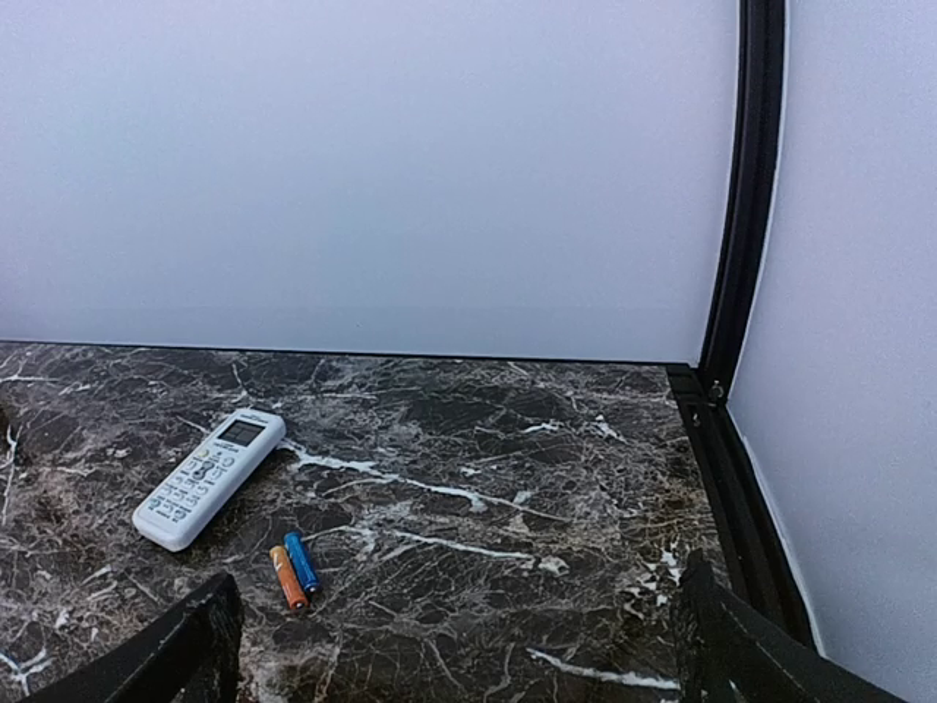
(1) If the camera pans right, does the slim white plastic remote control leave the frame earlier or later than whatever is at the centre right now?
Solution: earlier
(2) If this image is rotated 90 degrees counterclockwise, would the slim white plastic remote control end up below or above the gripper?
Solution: below
